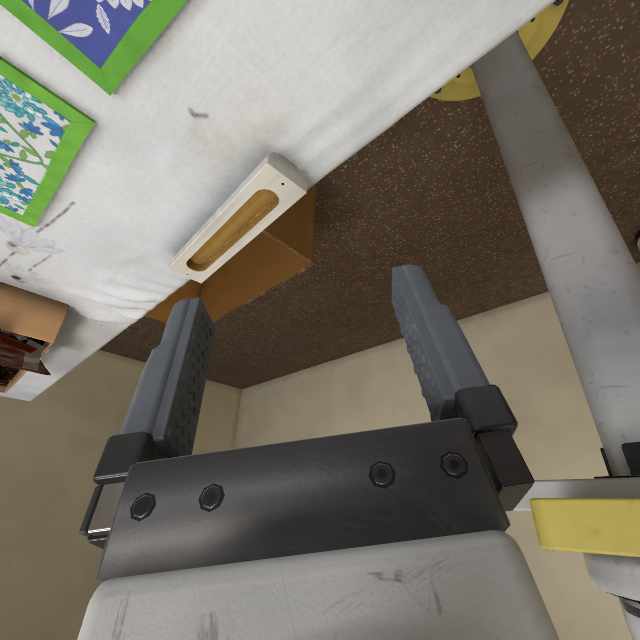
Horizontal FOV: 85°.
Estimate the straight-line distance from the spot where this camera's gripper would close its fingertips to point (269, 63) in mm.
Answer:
180

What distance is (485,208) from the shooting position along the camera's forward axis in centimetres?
130.1

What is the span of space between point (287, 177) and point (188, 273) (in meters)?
0.176

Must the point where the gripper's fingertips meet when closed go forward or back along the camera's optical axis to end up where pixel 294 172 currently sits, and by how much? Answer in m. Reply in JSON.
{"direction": "forward", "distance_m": 0.149}

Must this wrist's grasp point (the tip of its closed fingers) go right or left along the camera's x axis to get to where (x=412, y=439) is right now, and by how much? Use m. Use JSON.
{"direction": "right", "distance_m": 0.026}

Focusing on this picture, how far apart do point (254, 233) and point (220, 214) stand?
35 millimetres

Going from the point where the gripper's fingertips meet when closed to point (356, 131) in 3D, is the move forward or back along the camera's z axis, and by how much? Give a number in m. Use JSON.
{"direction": "forward", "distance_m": 0.128}

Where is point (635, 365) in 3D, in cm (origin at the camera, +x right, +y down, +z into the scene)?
(32.1, 4.6, 35.2)

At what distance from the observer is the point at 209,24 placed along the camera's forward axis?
0.202 metres

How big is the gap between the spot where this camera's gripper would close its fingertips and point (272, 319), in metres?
2.003

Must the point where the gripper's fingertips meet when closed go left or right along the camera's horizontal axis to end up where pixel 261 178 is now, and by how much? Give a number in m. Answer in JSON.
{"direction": "left", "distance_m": 0.038}

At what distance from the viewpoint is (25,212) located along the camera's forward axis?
33.3cm

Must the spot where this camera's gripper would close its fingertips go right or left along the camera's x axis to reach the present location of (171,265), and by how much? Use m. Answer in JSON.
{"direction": "left", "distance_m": 0.152}

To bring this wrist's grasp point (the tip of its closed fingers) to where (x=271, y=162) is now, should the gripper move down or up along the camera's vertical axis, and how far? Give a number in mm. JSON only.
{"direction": "up", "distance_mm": 111}

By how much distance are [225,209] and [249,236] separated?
0.121 ft

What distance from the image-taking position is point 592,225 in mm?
428

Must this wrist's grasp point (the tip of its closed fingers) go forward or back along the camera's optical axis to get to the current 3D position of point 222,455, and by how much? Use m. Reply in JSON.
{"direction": "back", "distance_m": 0.061}

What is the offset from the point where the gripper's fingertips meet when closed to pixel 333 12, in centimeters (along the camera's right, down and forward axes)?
(1.5, -16.6, 6.6)

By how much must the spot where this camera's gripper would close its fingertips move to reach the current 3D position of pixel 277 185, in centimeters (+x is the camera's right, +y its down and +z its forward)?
(-2.6, -9.9, 14.6)

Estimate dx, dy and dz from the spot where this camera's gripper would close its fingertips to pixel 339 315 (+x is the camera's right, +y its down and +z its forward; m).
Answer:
(0.123, -0.019, 1.922)
